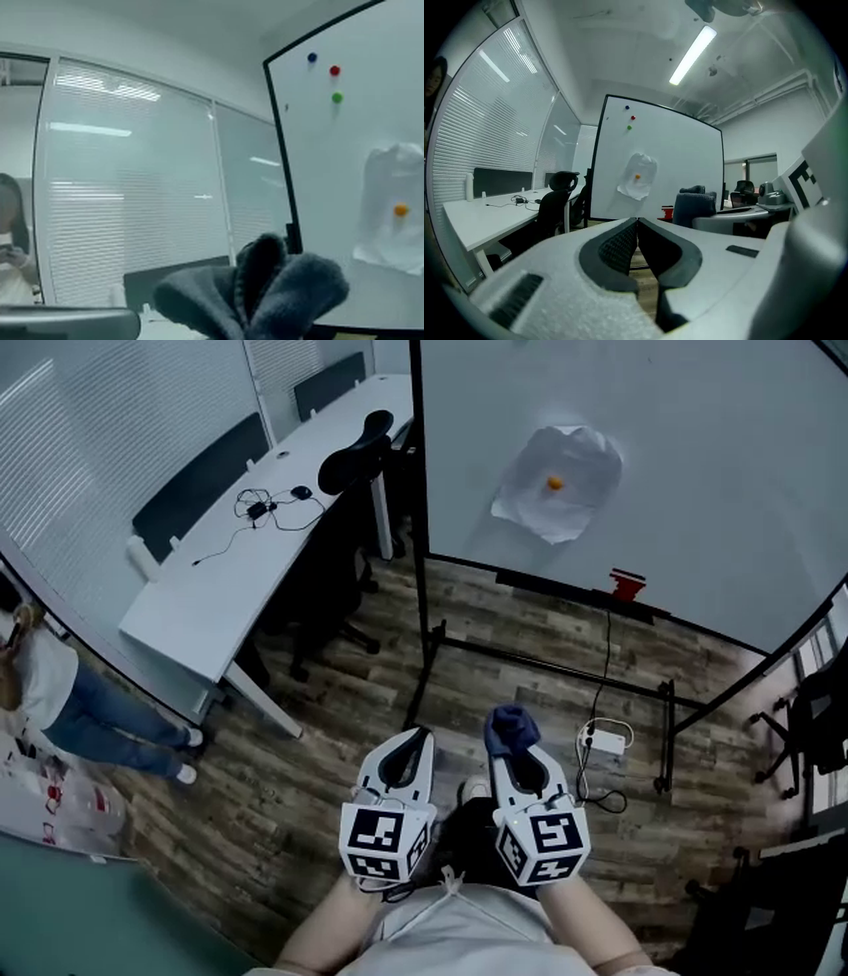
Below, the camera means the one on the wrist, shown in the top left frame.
The distance from the camera to point <357, 259> is 46 centimeters.
The camera's distance to the dark blue cloth @ <253, 313> comes out to 8 centimeters.
Measured from the camera, point <95, 190> is 133 centimeters away.
Measured from the camera, the closer of point <126, 160> and point <305, 218> is point <305, 218>.
